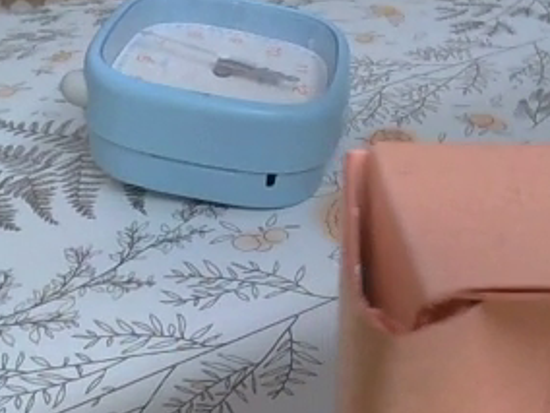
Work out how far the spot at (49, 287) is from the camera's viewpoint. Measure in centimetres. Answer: 23.2 centimetres.
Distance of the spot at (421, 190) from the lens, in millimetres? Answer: 87 millimetres.
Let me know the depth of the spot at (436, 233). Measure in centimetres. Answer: 7.8 centimetres.
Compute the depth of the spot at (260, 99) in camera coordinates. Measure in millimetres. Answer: 268 millimetres.
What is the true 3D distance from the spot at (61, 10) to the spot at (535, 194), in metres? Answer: 0.394 metres.
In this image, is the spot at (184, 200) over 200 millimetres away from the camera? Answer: Yes.
